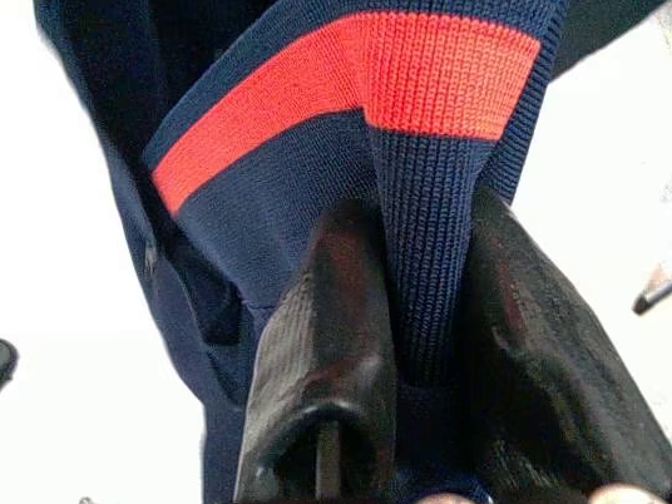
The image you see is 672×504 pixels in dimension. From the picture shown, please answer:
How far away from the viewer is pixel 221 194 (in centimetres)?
13.7

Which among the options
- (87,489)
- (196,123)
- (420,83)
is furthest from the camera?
(87,489)

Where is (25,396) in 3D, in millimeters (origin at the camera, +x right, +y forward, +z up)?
(-408, 683, -191)

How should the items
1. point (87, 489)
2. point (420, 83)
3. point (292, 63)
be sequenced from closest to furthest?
point (420, 83)
point (292, 63)
point (87, 489)

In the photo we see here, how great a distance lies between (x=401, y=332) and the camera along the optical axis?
6.9 cm

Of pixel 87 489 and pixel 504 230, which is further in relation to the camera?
pixel 87 489

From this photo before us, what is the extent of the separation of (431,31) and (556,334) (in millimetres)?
39

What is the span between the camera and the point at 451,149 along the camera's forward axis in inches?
2.49

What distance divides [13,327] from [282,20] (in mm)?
751

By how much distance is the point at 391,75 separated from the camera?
0.210 ft

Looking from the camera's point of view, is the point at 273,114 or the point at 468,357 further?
the point at 273,114

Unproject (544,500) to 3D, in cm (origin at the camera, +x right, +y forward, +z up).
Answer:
(2.6, 6.2, -3.1)

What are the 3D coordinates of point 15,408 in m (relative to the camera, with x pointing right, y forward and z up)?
(-0.418, 0.677, -0.204)

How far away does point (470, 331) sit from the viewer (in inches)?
2.53

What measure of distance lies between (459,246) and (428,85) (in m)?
0.021

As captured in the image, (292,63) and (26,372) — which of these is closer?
(292,63)

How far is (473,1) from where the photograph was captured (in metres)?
0.059

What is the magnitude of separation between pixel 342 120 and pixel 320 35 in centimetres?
1.5

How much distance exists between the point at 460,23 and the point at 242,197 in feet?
0.268

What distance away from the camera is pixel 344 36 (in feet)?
0.247

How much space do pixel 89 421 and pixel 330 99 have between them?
2.392 ft

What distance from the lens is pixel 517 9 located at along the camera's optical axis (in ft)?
0.199

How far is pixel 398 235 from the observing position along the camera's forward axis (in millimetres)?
67
